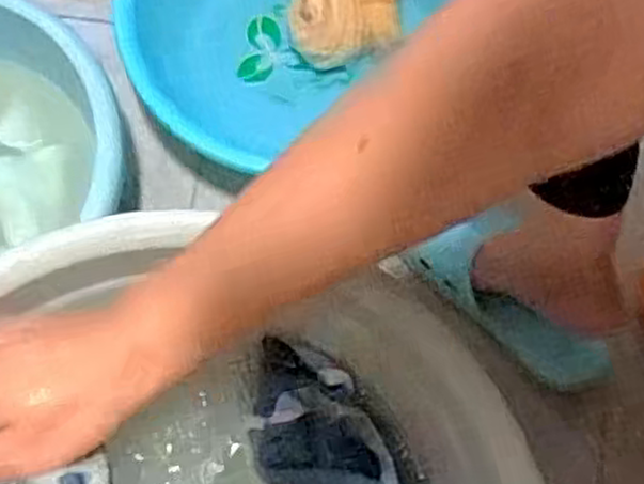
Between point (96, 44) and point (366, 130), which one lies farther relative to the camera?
point (96, 44)

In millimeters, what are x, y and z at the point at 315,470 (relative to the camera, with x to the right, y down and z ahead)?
(-3, 115, 412)

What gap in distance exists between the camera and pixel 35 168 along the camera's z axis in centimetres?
73.7

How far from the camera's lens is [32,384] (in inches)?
13.26

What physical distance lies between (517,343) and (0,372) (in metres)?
0.449

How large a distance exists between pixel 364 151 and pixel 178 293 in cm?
9.7

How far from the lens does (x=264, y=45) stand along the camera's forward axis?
0.787 meters

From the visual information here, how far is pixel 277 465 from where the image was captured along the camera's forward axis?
413 millimetres

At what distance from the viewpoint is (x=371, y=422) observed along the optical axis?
0.419 m

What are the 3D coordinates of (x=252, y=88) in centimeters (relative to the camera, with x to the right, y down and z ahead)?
(-6.4, -14.2, 76.0)

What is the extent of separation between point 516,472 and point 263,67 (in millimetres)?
511

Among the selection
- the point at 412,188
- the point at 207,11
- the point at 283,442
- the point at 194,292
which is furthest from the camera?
the point at 207,11

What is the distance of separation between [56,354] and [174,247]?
8.0 centimetres

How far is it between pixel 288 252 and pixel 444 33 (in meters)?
0.099

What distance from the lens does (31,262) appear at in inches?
14.96

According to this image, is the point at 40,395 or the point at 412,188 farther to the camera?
the point at 40,395

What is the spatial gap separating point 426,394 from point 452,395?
14 mm

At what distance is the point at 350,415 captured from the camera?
0.420 meters

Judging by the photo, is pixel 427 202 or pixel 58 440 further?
pixel 58 440

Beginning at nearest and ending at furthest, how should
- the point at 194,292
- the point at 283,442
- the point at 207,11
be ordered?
the point at 194,292
the point at 283,442
the point at 207,11

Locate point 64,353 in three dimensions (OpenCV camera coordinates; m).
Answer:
(-0.107, 0.046, 0.339)

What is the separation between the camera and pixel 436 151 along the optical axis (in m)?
0.291

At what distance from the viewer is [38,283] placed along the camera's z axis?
1.258ft
